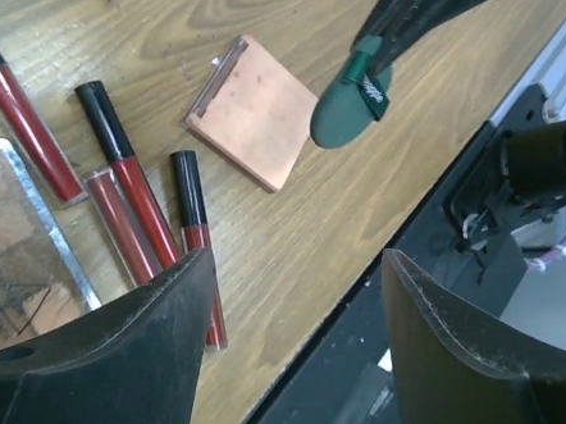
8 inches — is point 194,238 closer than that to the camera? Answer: no
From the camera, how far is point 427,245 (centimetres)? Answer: I'd estimate 37.2 centimetres.
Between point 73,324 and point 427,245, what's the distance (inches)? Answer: I'd say 12.4 inches.
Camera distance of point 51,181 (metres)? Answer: Around 0.227 metres.
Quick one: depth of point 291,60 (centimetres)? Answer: It's about 31.4 centimetres away.
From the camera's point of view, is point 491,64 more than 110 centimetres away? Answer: no
